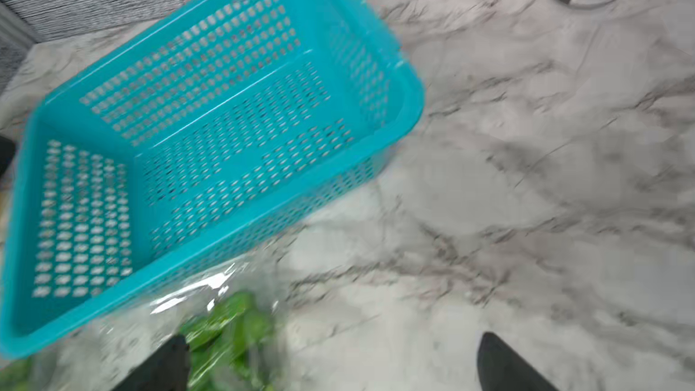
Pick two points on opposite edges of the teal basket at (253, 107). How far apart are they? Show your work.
True size ≈ 35.0 cm
Edge pixels: (5, 261), (385, 25)
Size in pixels = √((385 − 5)² + (261 − 25)²) = 447 px
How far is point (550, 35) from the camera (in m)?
0.309
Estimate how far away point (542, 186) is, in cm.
25.7
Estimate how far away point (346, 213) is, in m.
0.294
